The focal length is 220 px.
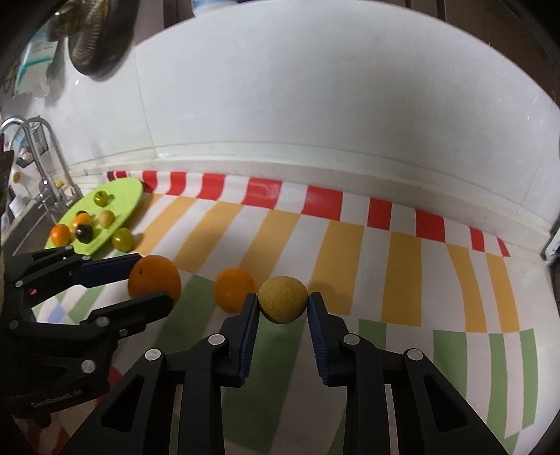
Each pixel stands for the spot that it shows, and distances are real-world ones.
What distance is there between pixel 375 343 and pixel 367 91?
0.232 m

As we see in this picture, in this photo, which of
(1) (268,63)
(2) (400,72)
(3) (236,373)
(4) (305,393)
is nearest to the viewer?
(3) (236,373)

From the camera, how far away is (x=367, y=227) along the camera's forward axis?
22.3cm

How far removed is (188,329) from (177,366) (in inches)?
3.68

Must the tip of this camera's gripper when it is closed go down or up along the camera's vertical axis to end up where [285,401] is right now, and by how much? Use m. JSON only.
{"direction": "down", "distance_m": 0.068}

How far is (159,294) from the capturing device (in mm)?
107

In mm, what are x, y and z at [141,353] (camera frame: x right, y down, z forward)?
(-115, 91, 129)

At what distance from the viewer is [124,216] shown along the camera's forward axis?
22.6cm

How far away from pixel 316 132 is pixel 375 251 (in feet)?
0.476

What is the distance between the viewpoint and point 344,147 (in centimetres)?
22.4

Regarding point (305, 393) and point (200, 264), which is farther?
point (200, 264)

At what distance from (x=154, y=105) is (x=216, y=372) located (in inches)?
13.56

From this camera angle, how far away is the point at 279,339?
145 mm

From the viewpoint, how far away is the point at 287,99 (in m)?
0.201

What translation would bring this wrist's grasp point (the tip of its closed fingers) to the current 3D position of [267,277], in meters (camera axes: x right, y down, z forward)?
(-0.015, -0.005, 0.055)

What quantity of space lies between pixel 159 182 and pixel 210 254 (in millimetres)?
194

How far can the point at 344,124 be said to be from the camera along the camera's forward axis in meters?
0.204

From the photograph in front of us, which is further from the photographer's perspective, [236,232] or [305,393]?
[236,232]

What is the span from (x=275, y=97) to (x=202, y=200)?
160 millimetres

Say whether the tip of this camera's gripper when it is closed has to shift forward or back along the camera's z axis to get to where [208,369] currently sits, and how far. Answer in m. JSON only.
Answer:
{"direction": "back", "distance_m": 0.068}

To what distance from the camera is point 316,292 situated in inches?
4.53

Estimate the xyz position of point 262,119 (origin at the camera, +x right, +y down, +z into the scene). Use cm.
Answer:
(-2.4, -14.3, 22.5)

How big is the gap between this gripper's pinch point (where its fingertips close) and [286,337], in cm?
3.7

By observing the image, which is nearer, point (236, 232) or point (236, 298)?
point (236, 298)

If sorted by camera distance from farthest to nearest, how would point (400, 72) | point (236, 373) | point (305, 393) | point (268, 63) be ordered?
point (268, 63) > point (400, 72) > point (305, 393) > point (236, 373)

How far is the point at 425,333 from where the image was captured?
0.136 metres

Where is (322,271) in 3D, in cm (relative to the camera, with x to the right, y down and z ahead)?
(3.4, 2.7, 18.6)
